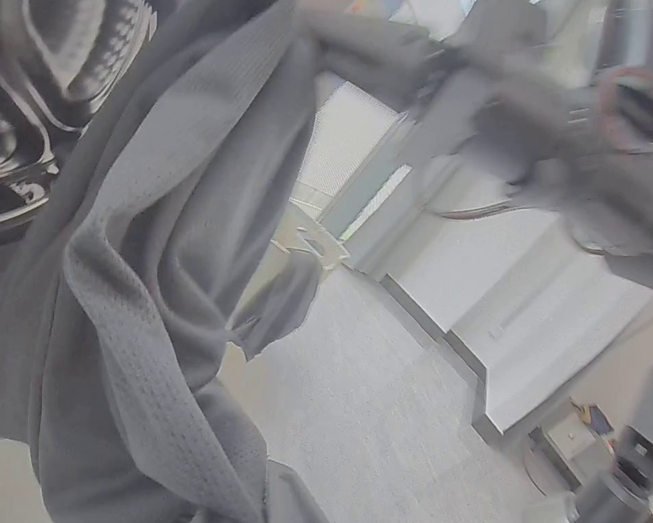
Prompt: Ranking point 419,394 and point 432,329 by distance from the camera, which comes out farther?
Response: point 432,329

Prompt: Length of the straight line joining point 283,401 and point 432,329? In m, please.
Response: 1.83 m

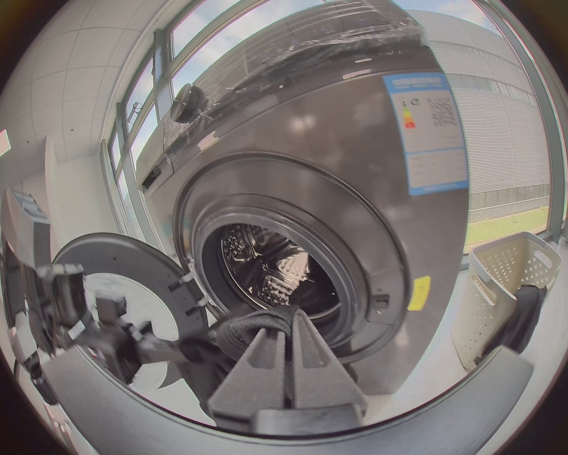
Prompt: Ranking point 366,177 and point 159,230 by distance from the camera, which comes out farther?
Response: point 159,230

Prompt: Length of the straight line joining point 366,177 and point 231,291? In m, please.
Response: 0.39 m

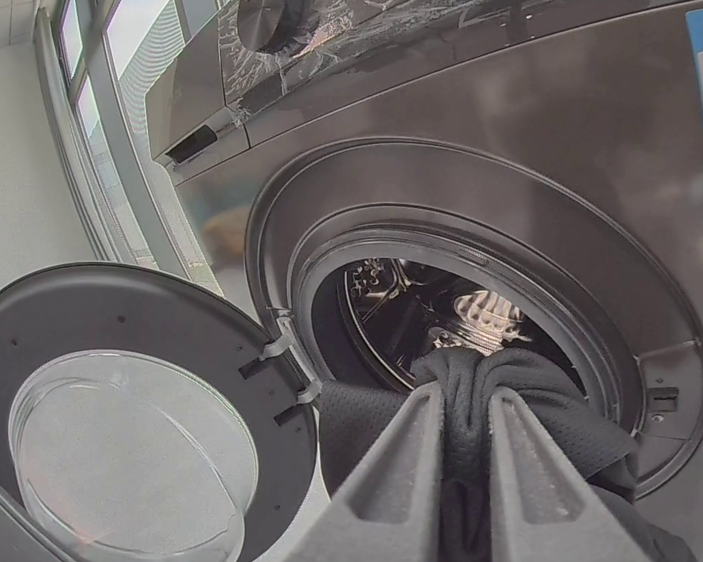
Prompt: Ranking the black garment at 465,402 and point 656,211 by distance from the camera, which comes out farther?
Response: point 656,211

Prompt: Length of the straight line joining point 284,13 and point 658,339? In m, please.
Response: 0.31 m

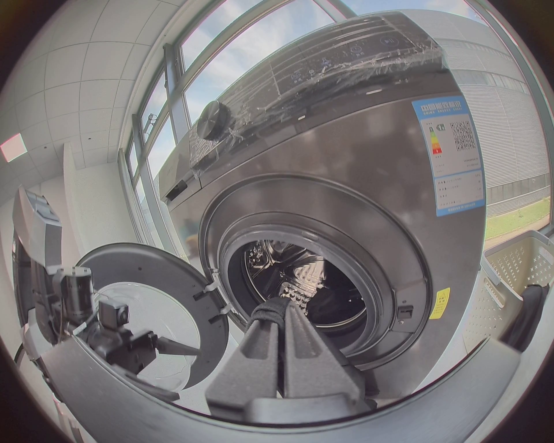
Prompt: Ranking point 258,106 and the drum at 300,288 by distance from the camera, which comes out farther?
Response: the drum at 300,288

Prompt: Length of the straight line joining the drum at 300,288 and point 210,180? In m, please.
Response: 0.54 m

